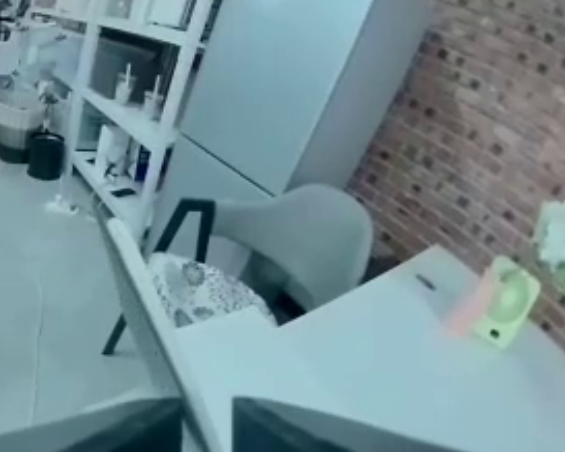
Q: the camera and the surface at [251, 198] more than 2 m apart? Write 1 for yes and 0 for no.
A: 0
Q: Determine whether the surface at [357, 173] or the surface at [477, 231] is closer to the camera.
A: surface at [477, 231]
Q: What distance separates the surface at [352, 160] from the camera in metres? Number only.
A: 1.26
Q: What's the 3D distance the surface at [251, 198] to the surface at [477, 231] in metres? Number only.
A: 0.89
